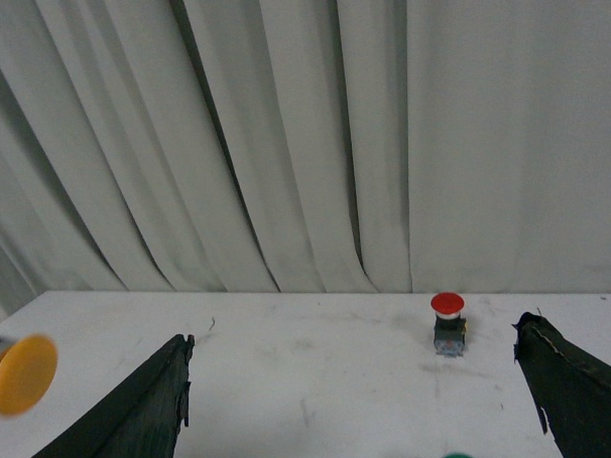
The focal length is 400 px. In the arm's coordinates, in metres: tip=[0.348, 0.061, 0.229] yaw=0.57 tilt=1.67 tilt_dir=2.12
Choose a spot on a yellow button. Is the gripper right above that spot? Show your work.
Yellow button: pixel (19, 382)
Going straight down, the gripper lands: below the picture
Error right in the picture ≈ -0.148 m
Error up in the picture ≈ 0.056 m
Picture right, in the arm's axes = (cos(yaw), sin(yaw)) = (cos(0.57), sin(0.57)) = (0.842, 0.540)
Picture up, in the arm's axes = (-sin(yaw), cos(yaw)) = (-0.540, 0.842)
Move = error right × picture right + error up × picture up = -0.148 × (0.842, 0.540) + 0.056 × (-0.540, 0.842) = (-0.155, -0.033) m
New position = tip + move = (0.348, 0.061) + (-0.155, -0.033) = (0.193, 0.028) m
Distance to move = √((-0.155)² + (-0.033)²) = 0.158 m
Lined up (within 0.02 m)? 0.158 ≥ 0.02, so no
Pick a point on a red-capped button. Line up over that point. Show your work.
Red-capped button: pixel (448, 302)
Going straight down, the gripper lands: below the picture
Error right in the picture ≈ 0.120 m
Error up in the picture ≈ 0.324 m
Picture right, in the arm's axes = (cos(yaw), sin(yaw)) = (cos(0.57), sin(0.57)) = (0.842, 0.540)
Picture up, in the arm's axes = (-sin(yaw), cos(yaw)) = (-0.540, 0.842)
Move = error right × picture right + error up × picture up = 0.120 × (0.842, 0.540) + 0.324 × (-0.540, 0.842) = (-0.074, 0.338) m
New position = tip + move = (0.348, 0.061) + (-0.074, 0.338) = (0.274, 0.399) m
Distance to move = √((-0.074)² + 0.338²) = 0.346 m
Already lined up (within 0.02 m)? 0.346 ≥ 0.02, so no
